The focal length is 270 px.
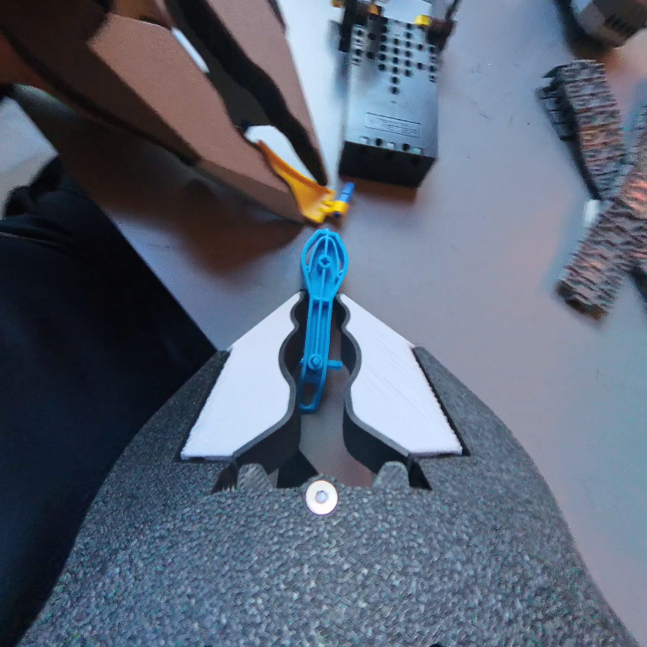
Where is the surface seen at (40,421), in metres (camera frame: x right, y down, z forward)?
(-0.119, 0.041, 0.114)

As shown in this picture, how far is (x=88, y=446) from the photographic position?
123 millimetres

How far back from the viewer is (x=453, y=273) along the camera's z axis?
0.564 feet

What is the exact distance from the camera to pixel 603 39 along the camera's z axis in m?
0.223

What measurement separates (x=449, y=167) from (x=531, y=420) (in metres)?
0.171

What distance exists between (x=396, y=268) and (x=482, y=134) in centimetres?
13.1

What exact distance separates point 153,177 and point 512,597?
21.4cm

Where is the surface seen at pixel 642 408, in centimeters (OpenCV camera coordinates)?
(20.0, 5.3, 17.0)

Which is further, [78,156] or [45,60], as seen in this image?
[78,156]

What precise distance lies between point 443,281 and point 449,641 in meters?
0.161

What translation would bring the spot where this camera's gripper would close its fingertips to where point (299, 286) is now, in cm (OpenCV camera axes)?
(-1.3, -0.7, 0.3)

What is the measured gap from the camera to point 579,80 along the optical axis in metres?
0.198

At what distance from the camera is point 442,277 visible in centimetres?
17.0

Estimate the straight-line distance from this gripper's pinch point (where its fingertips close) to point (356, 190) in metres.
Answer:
0.078

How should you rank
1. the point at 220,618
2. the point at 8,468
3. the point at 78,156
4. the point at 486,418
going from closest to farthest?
the point at 220,618
the point at 486,418
the point at 8,468
the point at 78,156

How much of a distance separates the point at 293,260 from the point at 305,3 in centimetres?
20.8

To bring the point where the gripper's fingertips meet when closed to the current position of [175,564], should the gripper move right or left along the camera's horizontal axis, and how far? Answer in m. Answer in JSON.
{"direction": "left", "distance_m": 0.023}

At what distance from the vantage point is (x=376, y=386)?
81 mm

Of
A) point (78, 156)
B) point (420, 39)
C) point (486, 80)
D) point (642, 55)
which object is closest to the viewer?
point (78, 156)

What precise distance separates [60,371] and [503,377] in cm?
23.4

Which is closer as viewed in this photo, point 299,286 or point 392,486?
point 392,486

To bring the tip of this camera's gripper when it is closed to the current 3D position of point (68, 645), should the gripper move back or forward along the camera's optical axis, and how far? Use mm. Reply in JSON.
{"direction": "back", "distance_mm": 117}

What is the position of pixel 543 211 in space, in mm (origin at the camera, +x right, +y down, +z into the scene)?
(155, -79, 192)

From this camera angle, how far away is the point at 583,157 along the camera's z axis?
208mm

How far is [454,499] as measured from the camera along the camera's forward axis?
5.5 cm
